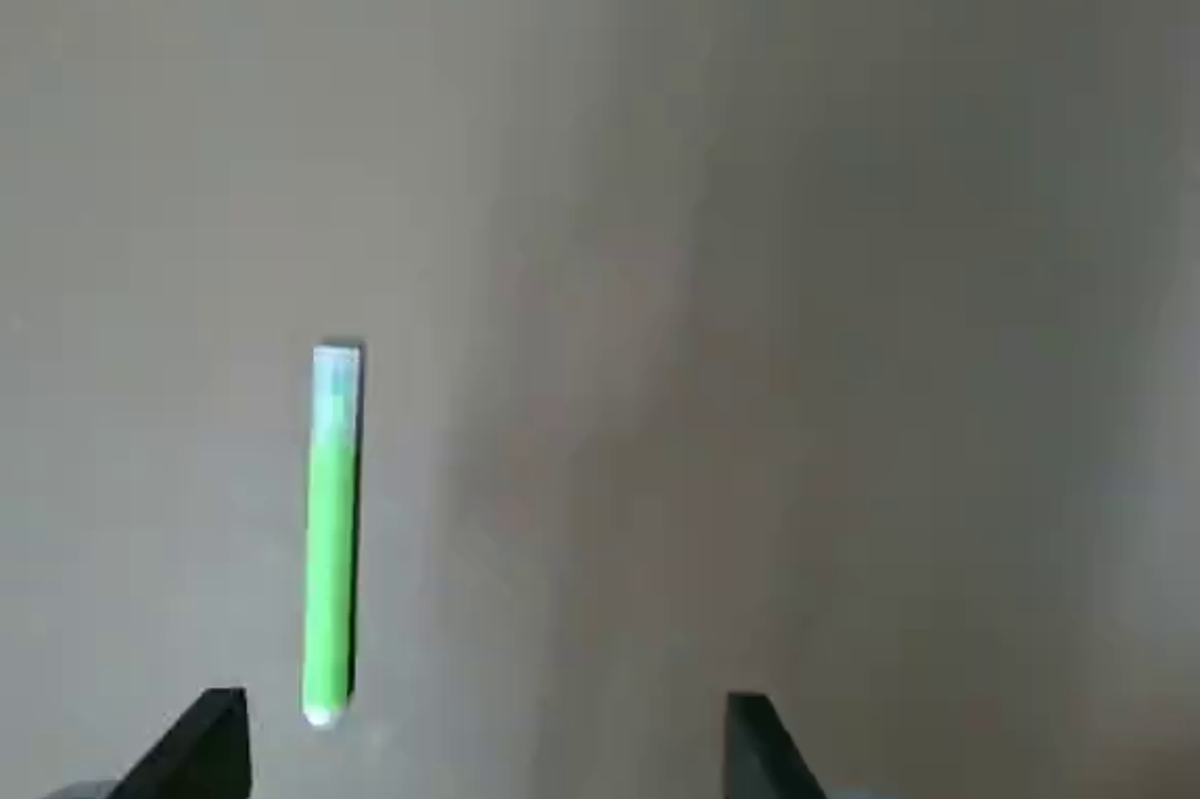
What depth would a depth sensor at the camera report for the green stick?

0.28 m

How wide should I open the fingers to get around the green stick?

0.02 m

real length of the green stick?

0.14 m

